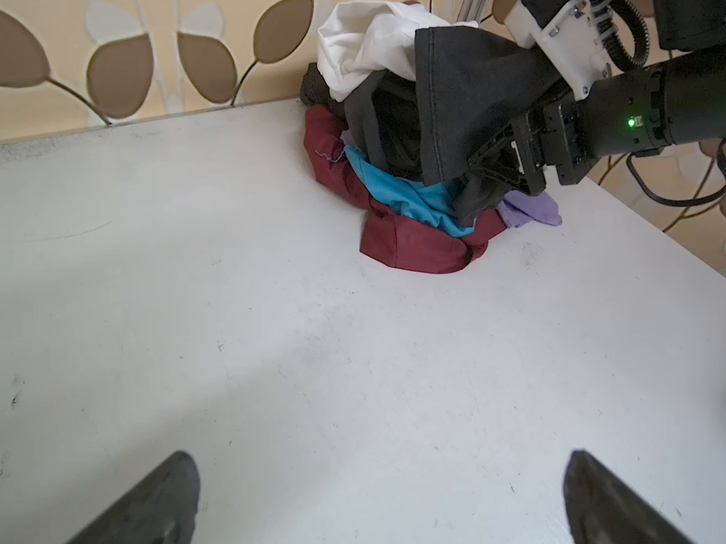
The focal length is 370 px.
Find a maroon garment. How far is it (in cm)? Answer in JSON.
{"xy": [410, 247], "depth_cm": 40.8}
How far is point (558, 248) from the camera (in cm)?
51.1
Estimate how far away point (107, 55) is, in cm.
41.2
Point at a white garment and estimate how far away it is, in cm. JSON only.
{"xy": [365, 47], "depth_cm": 37.7}
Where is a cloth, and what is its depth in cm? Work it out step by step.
Pixel: (473, 99)
Edges: (417, 106), (542, 98)
Size in pixels = sqrt((542 - 417)**2 + (106 - 98)**2) = 125 px
True size ~ 10.9 cm
Depth = focal length * true size / size in pixels = 370 * 10.9 / 125 = 32.3 cm
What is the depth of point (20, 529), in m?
0.21
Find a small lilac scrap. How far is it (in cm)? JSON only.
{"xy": [531, 209], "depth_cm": 52.8}
